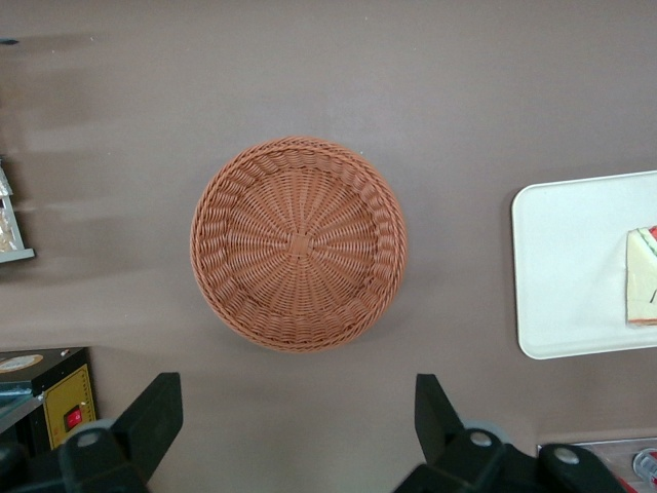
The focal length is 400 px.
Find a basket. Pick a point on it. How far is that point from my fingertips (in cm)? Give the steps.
Where the fingertips would meet: pixel (301, 379), depth ≈ 16.3 cm
Basket: pixel (300, 230), depth ≈ 57.2 cm
Ahead = object depth - fingertip depth = 57.2 - 16.3 = 40.9 cm
Right of the fingertips ≈ -3.2 cm
Down from the fingertips ≈ -8.3 cm
Total distance = √(ahead² + right² + down²) = √(40.9² + (-3.2)² + (-8.3)²) = 41.9 cm
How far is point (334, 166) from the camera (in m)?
0.544
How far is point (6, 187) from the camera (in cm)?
56.2
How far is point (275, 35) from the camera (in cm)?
55.1
